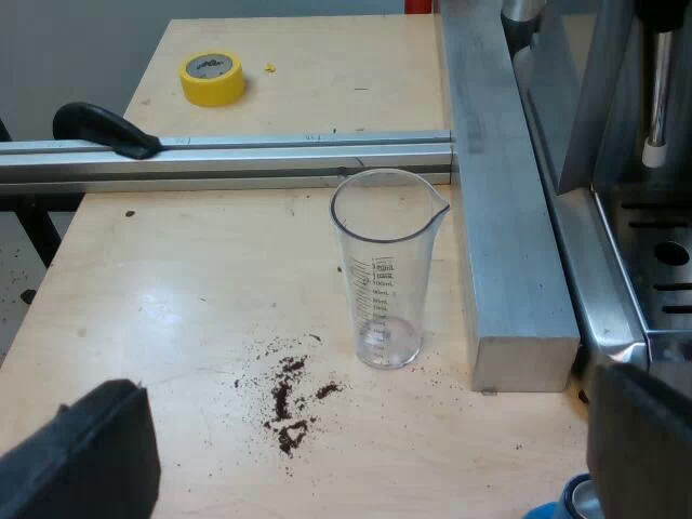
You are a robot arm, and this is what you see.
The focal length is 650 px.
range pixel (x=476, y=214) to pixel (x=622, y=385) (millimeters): 306
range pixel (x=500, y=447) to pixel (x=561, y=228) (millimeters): 133
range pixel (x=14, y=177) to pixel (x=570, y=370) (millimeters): 431
